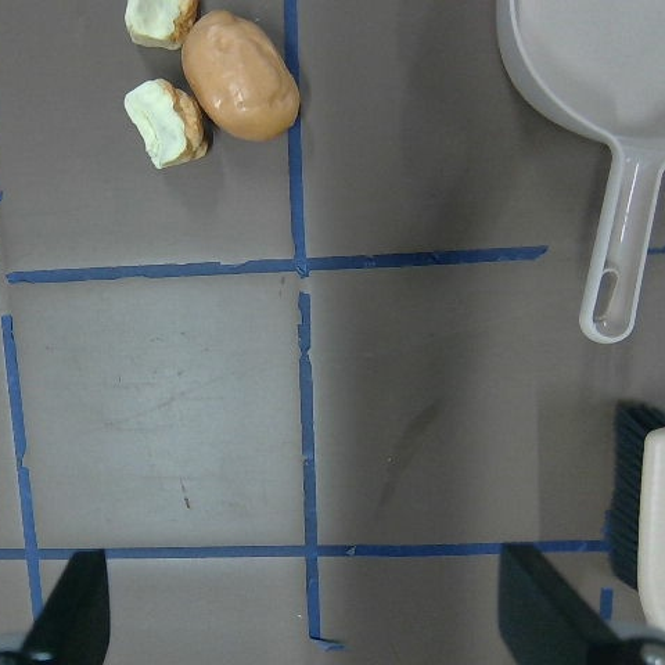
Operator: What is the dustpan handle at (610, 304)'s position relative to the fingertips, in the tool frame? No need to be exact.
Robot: To get to the dustpan handle at (610, 304): 22 centimeters right, 5 centimeters up and 26 centimeters forward.
